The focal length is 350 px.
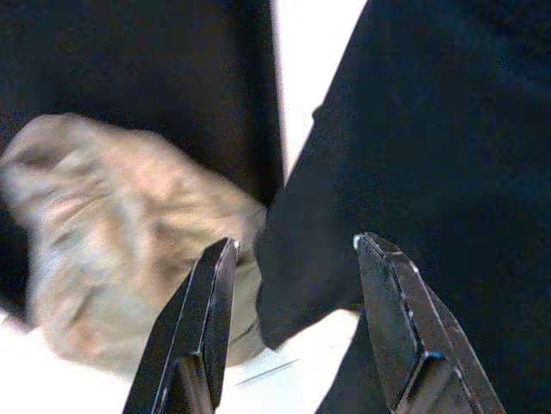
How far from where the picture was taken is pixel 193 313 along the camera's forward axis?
0.250 ft

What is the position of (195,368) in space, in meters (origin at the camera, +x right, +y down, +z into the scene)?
(-0.017, 0.032, 0.068)

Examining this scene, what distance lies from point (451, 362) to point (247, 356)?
0.795 meters

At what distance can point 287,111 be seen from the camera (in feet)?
2.592

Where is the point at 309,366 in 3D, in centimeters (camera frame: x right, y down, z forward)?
(7.0, 37.9, 82.5)

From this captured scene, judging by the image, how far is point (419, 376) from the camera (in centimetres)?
7.1

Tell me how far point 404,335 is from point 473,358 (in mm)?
14

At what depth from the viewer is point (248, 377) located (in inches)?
31.69

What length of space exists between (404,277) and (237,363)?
31.55 inches

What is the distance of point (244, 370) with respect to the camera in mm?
814

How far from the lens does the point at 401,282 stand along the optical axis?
0.272 ft

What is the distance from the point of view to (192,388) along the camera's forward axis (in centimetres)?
6.9

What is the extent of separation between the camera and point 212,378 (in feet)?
0.246

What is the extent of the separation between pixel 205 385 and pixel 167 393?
0.033 ft

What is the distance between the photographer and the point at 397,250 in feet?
0.319

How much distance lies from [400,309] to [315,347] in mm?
839

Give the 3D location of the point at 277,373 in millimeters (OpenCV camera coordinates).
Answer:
(-5, 387, 813)
